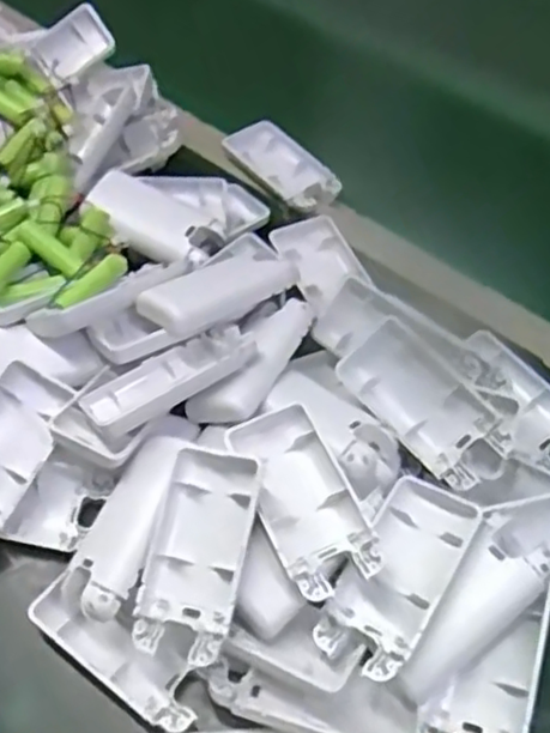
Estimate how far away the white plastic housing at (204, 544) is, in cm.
36.3
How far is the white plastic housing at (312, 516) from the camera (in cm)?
38.0
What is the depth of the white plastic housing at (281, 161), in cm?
56.8
